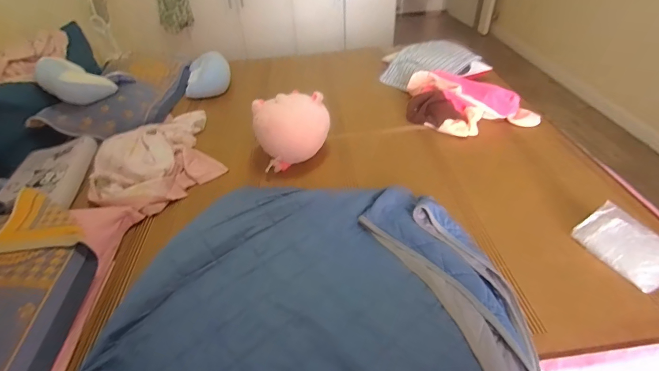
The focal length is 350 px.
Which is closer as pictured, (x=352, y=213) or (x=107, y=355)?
(x=107, y=355)

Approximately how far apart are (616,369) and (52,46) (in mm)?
2355

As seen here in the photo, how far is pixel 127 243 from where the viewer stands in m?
1.00

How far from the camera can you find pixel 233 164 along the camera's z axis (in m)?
1.27

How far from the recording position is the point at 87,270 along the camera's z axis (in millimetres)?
864

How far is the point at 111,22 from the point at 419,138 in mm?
2106

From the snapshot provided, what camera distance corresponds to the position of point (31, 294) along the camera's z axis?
2.551 feet

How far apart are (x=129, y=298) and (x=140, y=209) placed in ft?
1.11

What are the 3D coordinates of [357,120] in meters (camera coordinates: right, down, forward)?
(0.109, -0.255, 1.383)

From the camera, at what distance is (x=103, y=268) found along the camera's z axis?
2.978ft

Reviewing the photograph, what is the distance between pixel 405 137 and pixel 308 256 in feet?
2.10

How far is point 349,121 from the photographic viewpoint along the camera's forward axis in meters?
1.37

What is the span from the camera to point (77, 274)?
33.34 inches

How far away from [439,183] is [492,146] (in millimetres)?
268

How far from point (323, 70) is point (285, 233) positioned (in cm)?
100.9

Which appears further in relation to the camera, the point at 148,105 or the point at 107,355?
the point at 148,105

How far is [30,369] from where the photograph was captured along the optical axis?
0.69 metres

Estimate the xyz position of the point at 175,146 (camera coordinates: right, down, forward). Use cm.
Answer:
(-54.4, -13.6, 123.5)

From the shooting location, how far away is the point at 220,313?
81.6 centimetres

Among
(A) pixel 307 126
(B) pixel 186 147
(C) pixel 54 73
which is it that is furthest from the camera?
(C) pixel 54 73

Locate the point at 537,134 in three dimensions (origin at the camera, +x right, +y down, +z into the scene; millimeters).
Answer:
(753, -185, 1270)

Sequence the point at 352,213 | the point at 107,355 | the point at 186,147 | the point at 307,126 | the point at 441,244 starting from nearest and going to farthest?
the point at 107,355 → the point at 441,244 → the point at 352,213 → the point at 307,126 → the point at 186,147

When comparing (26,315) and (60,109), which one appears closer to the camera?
(26,315)
